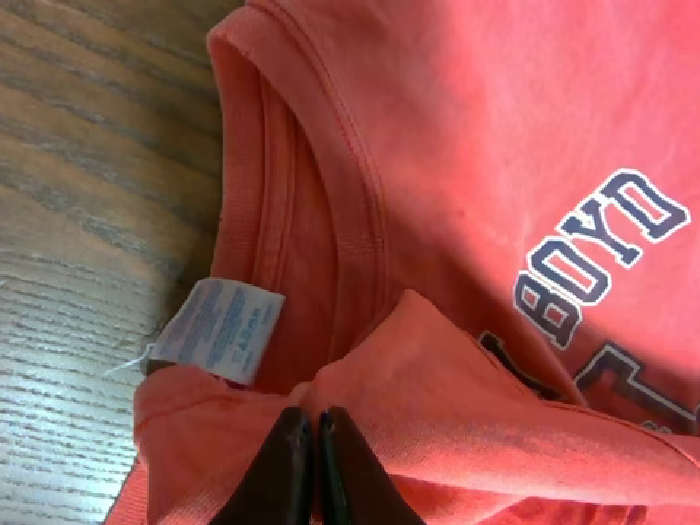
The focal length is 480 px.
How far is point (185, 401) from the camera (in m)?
0.139
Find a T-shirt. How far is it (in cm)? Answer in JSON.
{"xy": [502, 155], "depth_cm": 17.4}
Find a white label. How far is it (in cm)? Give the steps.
Position in the image: (213, 337)
Edge pixels: (176, 314), (267, 342)
Size in pixels = √((267 - 176)² + (342 - 314)²) = 95 px
Real size ≈ 3.0 cm
Distance = focal length × real size / size in pixels = 480 × 3.0 / 95 = 15.2 cm
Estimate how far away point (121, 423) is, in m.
0.158
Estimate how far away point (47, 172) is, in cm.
14.0
